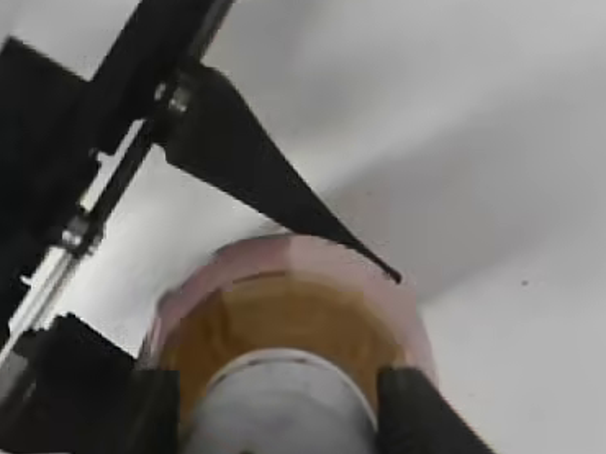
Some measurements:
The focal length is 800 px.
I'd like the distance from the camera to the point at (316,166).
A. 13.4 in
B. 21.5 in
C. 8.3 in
A

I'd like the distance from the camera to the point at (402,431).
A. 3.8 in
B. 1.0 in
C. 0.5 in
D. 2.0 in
A

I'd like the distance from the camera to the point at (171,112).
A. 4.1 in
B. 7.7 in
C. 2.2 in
B

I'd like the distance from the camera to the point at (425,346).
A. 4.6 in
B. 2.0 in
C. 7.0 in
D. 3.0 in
C

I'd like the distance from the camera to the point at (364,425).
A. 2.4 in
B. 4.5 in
B

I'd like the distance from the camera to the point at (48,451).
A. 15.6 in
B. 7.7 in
B

